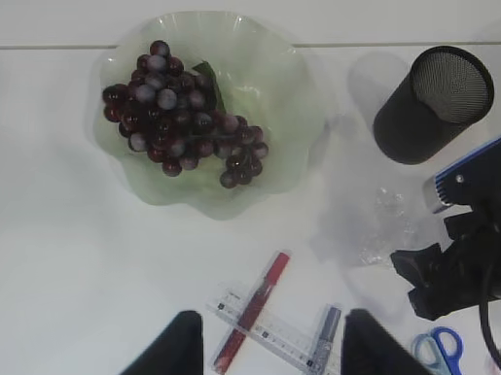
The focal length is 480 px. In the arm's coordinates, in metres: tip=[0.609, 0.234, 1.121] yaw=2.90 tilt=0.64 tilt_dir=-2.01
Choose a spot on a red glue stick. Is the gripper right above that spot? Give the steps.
Red glue stick: pixel (250, 311)
Going straight down, the gripper lands at: (213, 343)
Gap right in the picture: about 0.034 m
Gap up in the picture: about 0.031 m
Picture right, in the arm's axes = (cos(yaw), sin(yaw)) = (cos(2.90), sin(2.90)) = (-0.971, 0.239)
Picture up, in the arm's axes = (-sin(yaw), cos(yaw)) = (-0.239, -0.971)
Move = gap right * picture right + gap up * picture up = 0.034 * (-0.971, 0.239) + 0.031 * (-0.239, -0.971) = (-0.040, -0.022) m
New position = tip + move = (0.609, 0.234) + (-0.040, -0.022) = (0.569, 0.212) m
Length of the move = sqrt((-0.040)^2 + (-0.022)^2) = 0.046 m
Lined up (within 0.02 m)? 0.046 >= 0.02, so no
